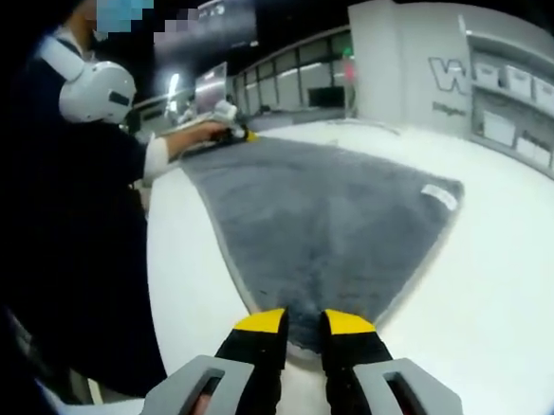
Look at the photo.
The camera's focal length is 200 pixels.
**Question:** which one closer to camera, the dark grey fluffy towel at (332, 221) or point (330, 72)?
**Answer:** the dark grey fluffy towel at (332, 221)

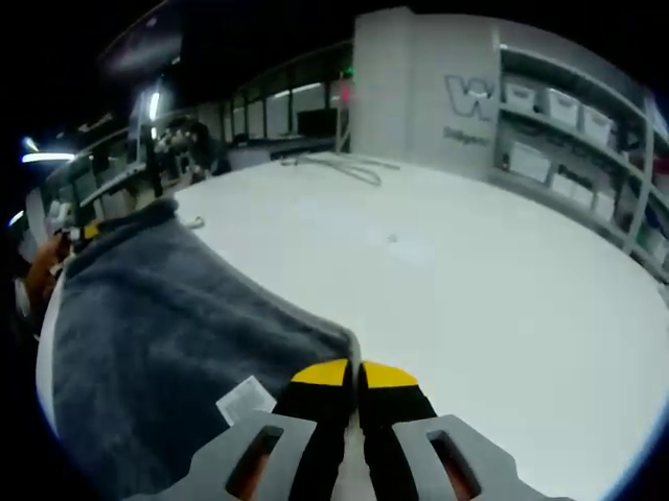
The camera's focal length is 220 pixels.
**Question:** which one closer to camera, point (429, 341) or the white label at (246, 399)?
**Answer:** the white label at (246, 399)

